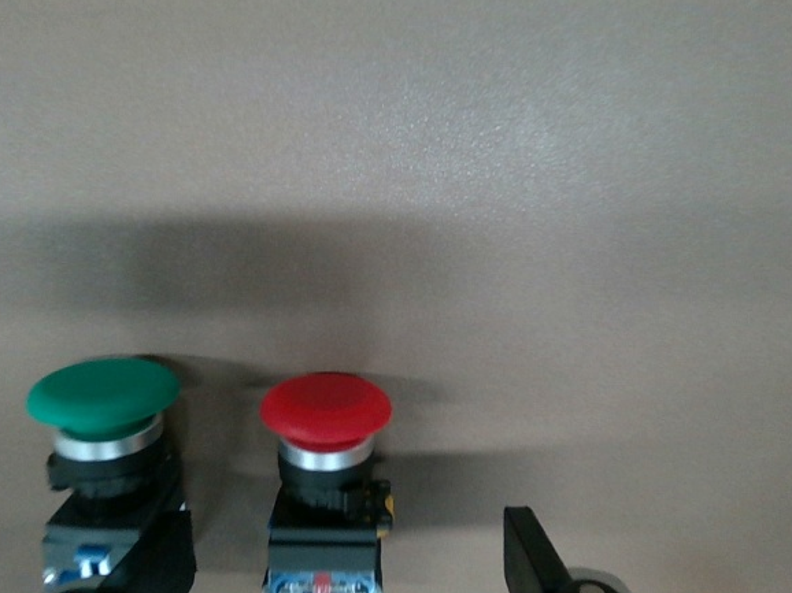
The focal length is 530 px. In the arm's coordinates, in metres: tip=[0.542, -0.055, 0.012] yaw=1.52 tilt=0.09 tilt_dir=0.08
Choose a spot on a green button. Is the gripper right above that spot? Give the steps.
Green button: at (97, 399)
Going straight down, the gripper lands at: (347, 518)
Offset right in the image ≈ -0.069 m
Offset up in the image ≈ 0.042 m
Image right, in the arm's axes = (cos(yaw), sin(yaw)) = (cos(1.52), sin(1.52)) = (0.051, 0.999)
Image up, in the arm's axes = (-sin(yaw), cos(yaw)) = (-0.999, 0.051)
Move = offset right * image right + offset up * image up = -0.069 * (0.051, 0.999) + 0.042 * (-0.999, 0.051) = (-0.045, -0.067) m
Target = tip + move = (0.542, -0.055) + (-0.045, -0.067) = (0.497, -0.122) m
Length of the move = sqrt((-0.045)^2 + (-0.067)^2) = 0.081 m
Lined up (within 0.02 m)? 0.081 >= 0.02, so no
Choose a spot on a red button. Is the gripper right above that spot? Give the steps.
Red button: at (326, 412)
Going straight down, the gripper lands at: (347, 518)
Offset right in the image ≈ -0.005 m
Offset up in the image ≈ 0.034 m
Image right, in the arm's axes = (cos(yaw), sin(yaw)) = (cos(1.52), sin(1.52)) = (0.051, 0.999)
Image up, in the arm's axes = (-sin(yaw), cos(yaw)) = (-0.999, 0.051)
Move = offset right * image right + offset up * image up = -0.005 * (0.051, 0.999) + 0.034 * (-0.999, 0.051) = (-0.034, -0.003) m
Target = tip + move = (0.542, -0.055) + (-0.034, -0.003) = (0.508, -0.058) m
Length of the move = sqrt((-0.034)^2 + (-0.003)^2) = 0.034 m
Lined up (within 0.02 m)? 0.034 >= 0.02, so no
